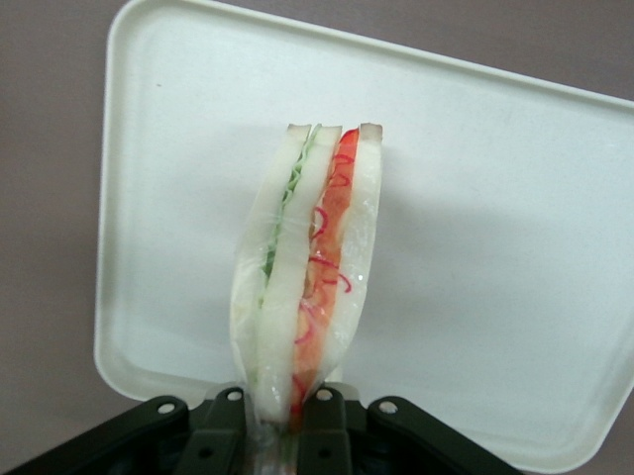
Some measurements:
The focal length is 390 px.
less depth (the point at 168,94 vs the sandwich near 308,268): the sandwich near 308,268
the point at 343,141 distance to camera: 17.5 cm
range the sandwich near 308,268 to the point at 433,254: 13.9 cm
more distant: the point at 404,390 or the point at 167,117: the point at 404,390
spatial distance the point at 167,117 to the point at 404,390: 24.9 cm
